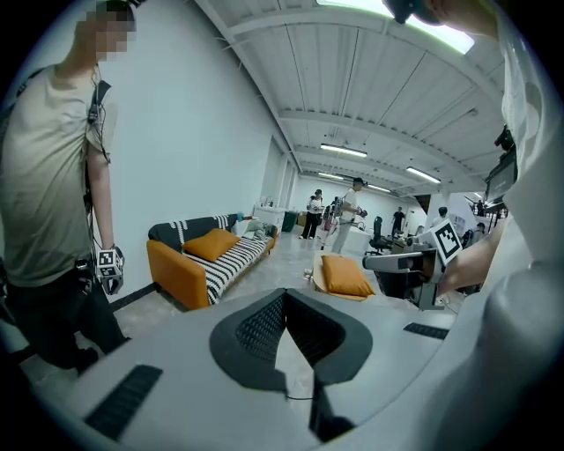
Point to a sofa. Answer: (189,269)
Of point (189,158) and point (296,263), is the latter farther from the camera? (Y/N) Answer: Y.
